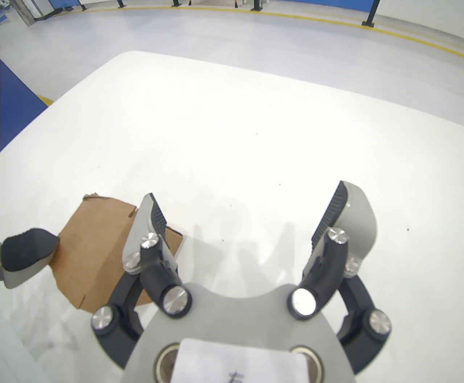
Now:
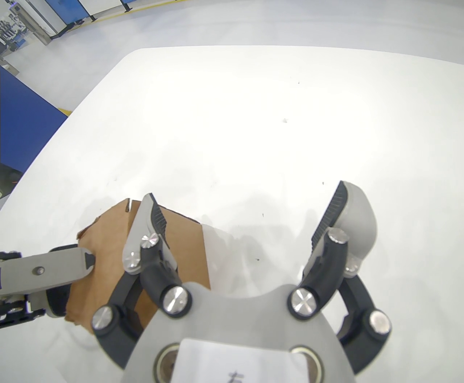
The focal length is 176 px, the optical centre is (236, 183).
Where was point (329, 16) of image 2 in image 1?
[310, 48]
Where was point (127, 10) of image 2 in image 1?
[121, 6]
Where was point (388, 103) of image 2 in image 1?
[335, 130]
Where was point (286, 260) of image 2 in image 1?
[247, 241]
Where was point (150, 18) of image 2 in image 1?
[144, 19]
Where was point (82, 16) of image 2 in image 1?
[72, 3]
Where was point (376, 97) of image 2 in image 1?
[328, 124]
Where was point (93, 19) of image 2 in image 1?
[84, 9]
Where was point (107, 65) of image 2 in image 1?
[92, 56]
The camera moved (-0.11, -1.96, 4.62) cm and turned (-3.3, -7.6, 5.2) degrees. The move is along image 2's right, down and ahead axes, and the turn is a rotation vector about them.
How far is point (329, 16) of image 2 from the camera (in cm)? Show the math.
In image 1: (310, 48)
Lens distortion: too large to triangulate
Depth by eye ≈ 146.3 cm
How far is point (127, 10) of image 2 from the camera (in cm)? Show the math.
In image 1: (121, 6)
Lens distortion: too large to triangulate
Depth by eye ≈ 309.2 cm
